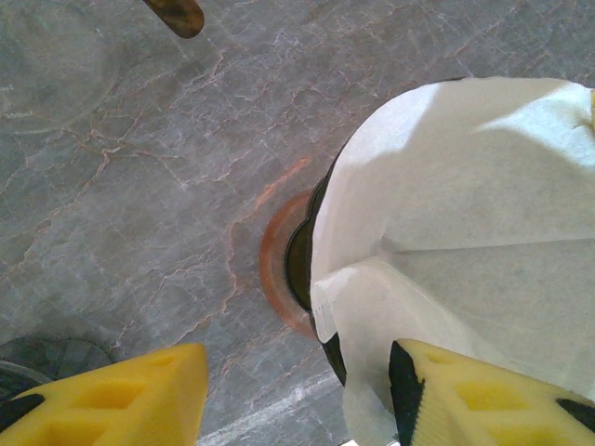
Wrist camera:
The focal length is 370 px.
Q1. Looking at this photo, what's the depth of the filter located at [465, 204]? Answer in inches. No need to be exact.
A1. 5 inches

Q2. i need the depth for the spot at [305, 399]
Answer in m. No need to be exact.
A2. 0.24 meters

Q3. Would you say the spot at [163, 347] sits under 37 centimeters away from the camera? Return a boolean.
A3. true

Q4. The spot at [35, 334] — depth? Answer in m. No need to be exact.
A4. 0.22 meters

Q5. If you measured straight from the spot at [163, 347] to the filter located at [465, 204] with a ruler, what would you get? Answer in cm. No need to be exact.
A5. 20 centimeters

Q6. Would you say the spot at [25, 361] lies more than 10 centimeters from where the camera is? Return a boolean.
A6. true

